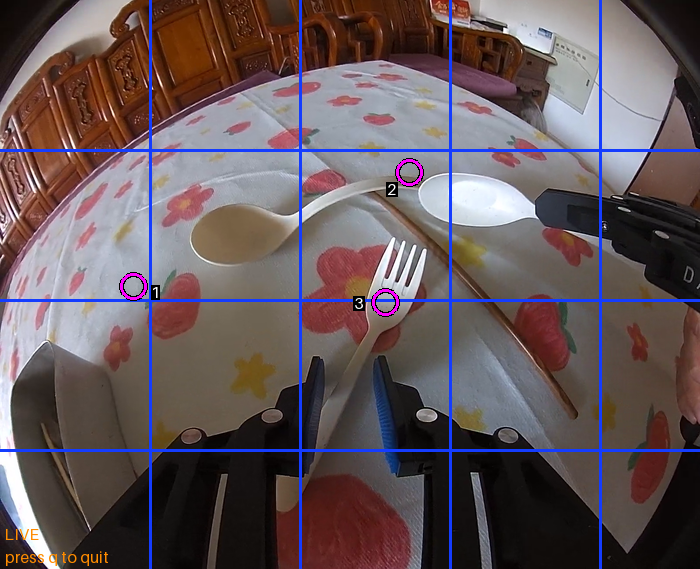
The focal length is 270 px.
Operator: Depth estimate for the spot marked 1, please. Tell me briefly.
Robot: Estimated at 163 mm.
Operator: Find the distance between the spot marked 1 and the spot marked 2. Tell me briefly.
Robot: I'd say 242 mm.
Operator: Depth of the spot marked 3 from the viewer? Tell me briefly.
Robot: Looks like 141 mm.
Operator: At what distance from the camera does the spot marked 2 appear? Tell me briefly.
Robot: It's about 200 mm away.
